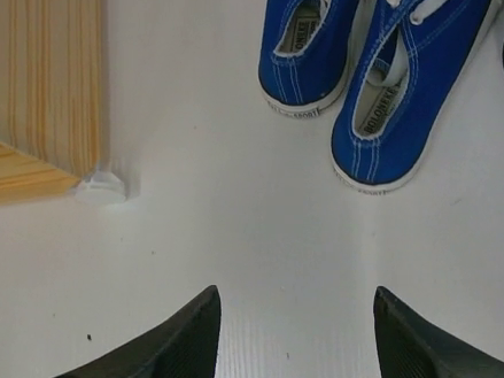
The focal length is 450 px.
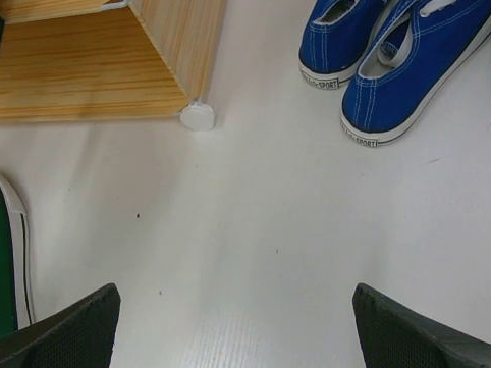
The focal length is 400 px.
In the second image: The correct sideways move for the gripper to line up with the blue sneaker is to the right.
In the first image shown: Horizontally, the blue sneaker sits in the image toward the right.
